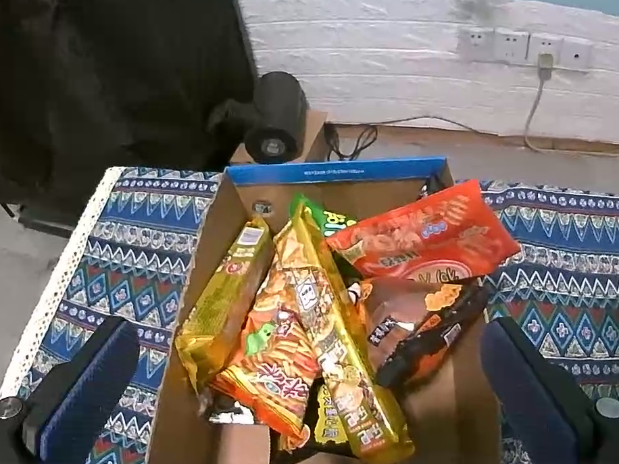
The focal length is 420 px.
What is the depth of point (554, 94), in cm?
88.3
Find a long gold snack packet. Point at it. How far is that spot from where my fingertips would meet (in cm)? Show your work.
Where the fingertips would meet: at (306, 307), depth ≈ 13.1 cm
Long gold snack packet: at (207, 336), depth ≈ 28.8 cm
Ahead = object depth - fingertip depth = 28.8 - 13.1 = 15.7 cm
Right of the fingertips ≈ -7.4 cm
Down from the fingertips ≈ 6.6 cm
Distance = √(ahead² + right² + down²) = √(15.7² + (-7.4)² + 6.6²) = 18.6 cm
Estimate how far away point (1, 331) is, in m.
0.879
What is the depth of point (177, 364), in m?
0.281
